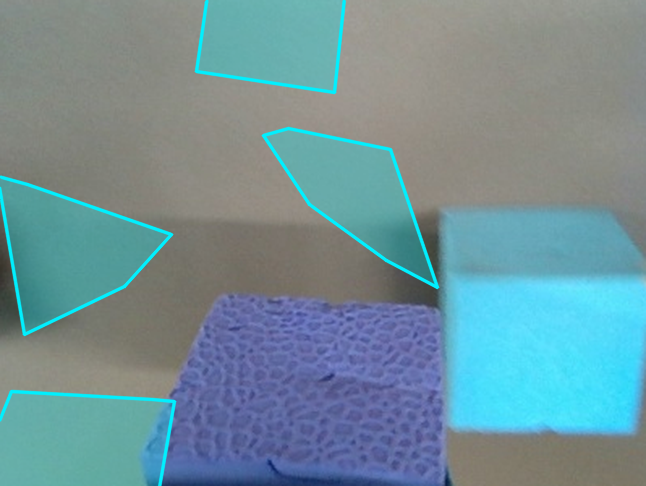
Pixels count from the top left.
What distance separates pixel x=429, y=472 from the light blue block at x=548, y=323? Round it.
9 cm
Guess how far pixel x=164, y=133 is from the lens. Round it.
24 cm
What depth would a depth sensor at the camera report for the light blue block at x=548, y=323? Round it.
19 cm
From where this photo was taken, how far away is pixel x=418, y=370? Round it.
14 cm
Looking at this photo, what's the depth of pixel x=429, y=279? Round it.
25 cm
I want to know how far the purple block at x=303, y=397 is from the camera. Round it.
13 cm
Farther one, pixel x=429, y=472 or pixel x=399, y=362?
pixel x=399, y=362
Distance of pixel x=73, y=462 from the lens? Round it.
32 cm
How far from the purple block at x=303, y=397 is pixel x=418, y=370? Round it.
3 cm
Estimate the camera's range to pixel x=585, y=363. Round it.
19 cm
